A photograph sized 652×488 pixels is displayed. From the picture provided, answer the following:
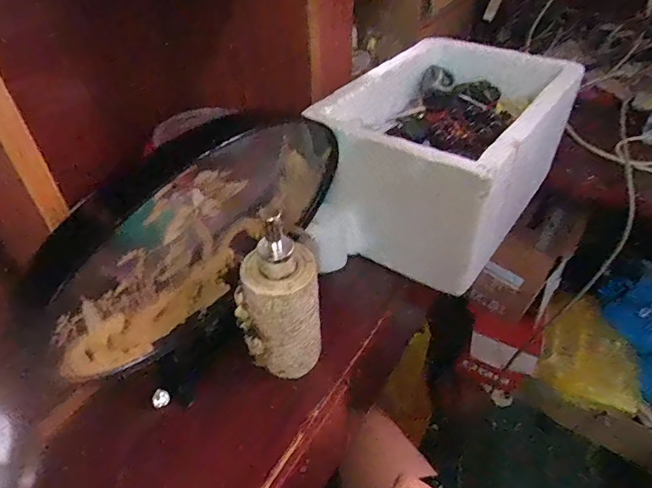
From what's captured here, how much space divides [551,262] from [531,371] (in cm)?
25.5

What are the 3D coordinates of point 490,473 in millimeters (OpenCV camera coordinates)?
(410, 573, 1125)

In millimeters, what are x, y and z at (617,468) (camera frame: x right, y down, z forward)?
(658, 506, 1015)

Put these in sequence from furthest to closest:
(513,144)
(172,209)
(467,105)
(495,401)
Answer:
(495,401)
(467,105)
(513,144)
(172,209)

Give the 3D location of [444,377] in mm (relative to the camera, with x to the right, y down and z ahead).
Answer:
(290, 325, 1097)

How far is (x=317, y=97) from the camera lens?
24.10 inches

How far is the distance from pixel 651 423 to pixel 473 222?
0.832 m

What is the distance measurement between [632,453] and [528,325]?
381 millimetres

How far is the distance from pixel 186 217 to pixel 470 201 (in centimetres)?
26.5

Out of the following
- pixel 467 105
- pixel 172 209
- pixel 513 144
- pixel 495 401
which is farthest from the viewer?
pixel 495 401

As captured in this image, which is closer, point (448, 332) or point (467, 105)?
point (467, 105)

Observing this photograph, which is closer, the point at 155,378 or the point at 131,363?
the point at 131,363

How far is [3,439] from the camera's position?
30.5 cm

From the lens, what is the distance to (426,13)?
0.816 m

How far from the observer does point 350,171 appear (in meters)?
0.507

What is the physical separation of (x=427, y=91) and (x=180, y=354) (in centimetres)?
48.8

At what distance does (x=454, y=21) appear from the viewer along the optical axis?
1104 millimetres

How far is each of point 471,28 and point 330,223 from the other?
75.7 centimetres

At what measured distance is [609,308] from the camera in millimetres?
976

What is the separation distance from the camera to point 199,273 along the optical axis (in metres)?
0.428

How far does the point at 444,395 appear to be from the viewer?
1.123 metres

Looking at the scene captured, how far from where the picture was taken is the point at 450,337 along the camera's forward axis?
40.67 inches

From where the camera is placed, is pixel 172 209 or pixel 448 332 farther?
pixel 448 332
